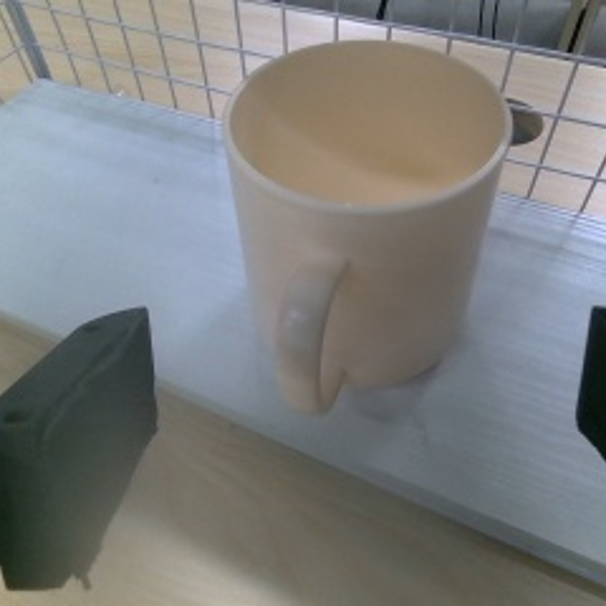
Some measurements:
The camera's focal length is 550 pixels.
Set the gripper width for the cream mug: how wide is it? No need to be exact. Answer: 7 centimetres
depth from camera for the cream mug
No need to be exact. Answer: 20 centimetres
From end to end, how long is the cream mug? No need to be exact. Answer: 11 centimetres
